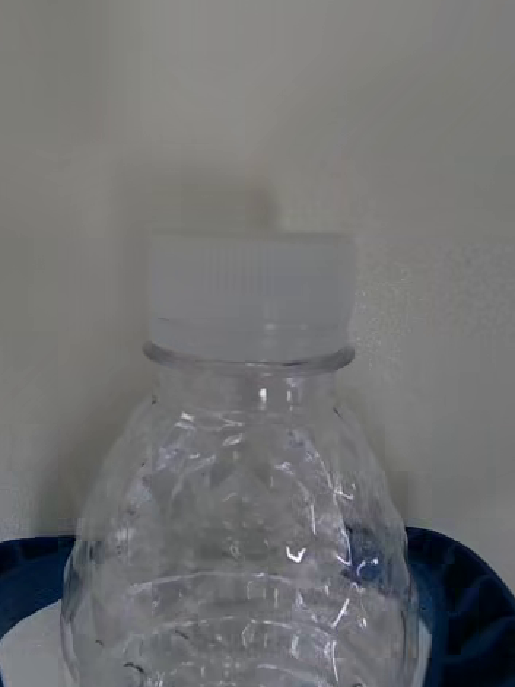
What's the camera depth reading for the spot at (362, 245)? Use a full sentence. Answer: Looking through the camera, the spot at (362, 245) is about 122 mm away.
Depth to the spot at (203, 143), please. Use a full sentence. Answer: The spot at (203, 143) lies at roughly 115 mm from the camera.
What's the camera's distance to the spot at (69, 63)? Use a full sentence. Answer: The photo places the spot at (69, 63) at a depth of 110 mm.
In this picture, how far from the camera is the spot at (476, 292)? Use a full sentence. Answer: The camera sees the spot at (476, 292) at a depth of 125 mm.
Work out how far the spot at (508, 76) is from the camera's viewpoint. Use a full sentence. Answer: Relative to the camera, the spot at (508, 76) sits at a depth of 118 mm.
